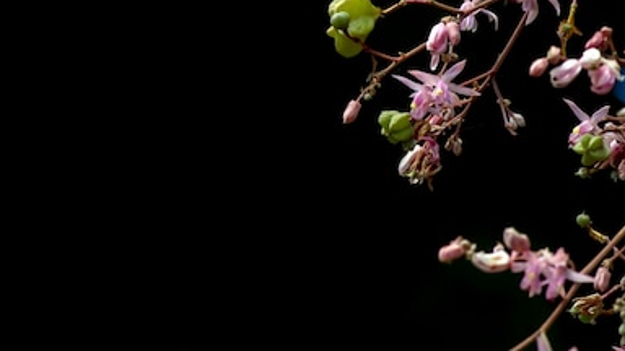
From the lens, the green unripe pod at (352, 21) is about 40.1 cm away.
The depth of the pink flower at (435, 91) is 40.3 cm.
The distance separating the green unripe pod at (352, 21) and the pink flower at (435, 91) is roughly 2.3 cm.
